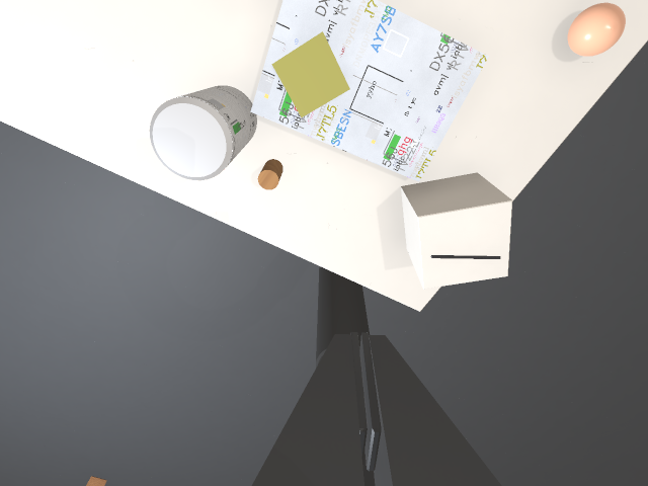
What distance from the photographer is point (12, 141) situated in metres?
1.04

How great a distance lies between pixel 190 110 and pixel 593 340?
5.535 feet

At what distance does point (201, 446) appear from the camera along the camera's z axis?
1.73 metres

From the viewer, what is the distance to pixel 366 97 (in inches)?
13.76

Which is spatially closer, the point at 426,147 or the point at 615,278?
the point at 426,147

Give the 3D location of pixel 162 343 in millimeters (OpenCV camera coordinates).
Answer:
(-647, 404, 1414)

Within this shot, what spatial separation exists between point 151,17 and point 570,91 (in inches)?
17.11

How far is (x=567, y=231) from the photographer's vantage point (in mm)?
1165

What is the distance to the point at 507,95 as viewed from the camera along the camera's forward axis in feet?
1.23

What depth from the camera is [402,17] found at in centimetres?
31.8

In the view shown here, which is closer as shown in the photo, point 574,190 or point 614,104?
point 614,104

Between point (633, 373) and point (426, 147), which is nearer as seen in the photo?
point (426, 147)

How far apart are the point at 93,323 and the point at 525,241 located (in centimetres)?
161.3

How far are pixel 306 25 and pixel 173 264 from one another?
1.08m

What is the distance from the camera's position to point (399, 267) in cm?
47.8

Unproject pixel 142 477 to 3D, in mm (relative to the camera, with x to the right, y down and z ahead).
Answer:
(-960, 1238, 1864)

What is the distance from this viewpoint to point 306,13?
317 mm
